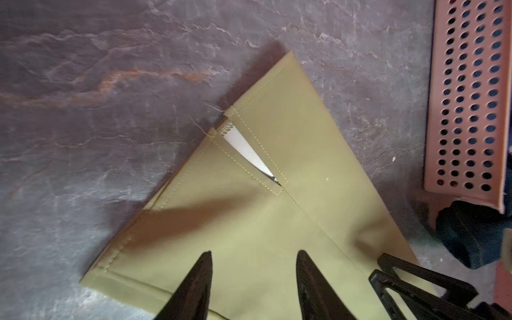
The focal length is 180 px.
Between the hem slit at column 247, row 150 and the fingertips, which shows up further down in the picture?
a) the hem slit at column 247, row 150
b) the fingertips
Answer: b
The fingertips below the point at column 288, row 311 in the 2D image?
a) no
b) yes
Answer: a
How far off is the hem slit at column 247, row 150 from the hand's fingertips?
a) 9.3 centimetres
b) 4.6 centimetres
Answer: a
